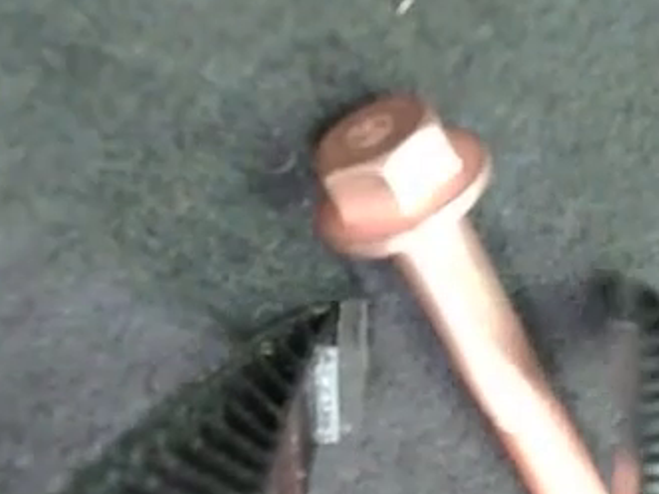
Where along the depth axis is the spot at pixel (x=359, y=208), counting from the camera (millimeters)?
The range from the camera to the spot at pixel (x=359, y=208) is 109 mm.

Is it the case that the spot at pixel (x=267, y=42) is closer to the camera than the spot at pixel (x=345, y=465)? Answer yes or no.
yes

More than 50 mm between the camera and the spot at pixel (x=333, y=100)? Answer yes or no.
yes

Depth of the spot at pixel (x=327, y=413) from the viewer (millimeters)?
From the lens, the spot at pixel (x=327, y=413) is about 120 mm away.

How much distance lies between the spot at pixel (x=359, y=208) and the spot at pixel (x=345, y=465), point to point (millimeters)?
As the crow flies, the spot at pixel (x=359, y=208) to the spot at pixel (x=345, y=465) is 53 mm.

